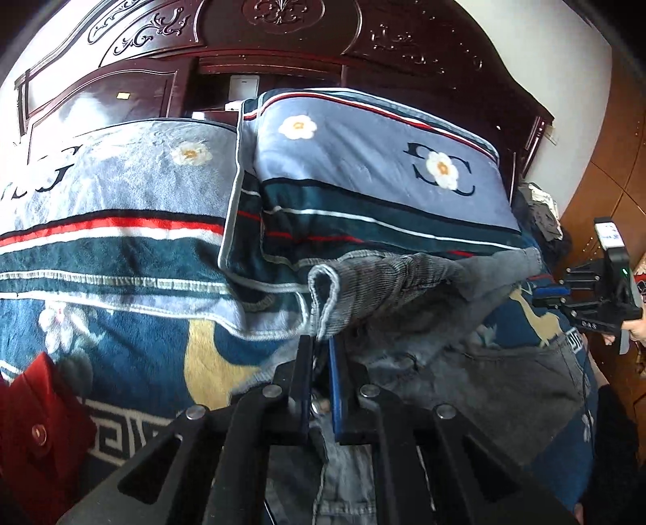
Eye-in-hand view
**Question:** Does point x=296, y=371 appear deeper in the image than point x=501, y=429?
**Answer:** No

**Question:** distance point x=222, y=240 and point x=169, y=272
In cm, please.
**Answer:** 7.5

**Question:** Is the camera more than 20 cm away from point x=292, y=413?
**Answer:** No

**Question:** Depth estimate for point x=479, y=422, please. In cm, please.
**Answer:** 21.8

**Question:** Need depth of point x=169, y=272 from the camera. In cm, please.
**Answer:** 24.3

**Question:** depth from camera for point x=222, y=240
In cm, please.
**Answer:** 24.5

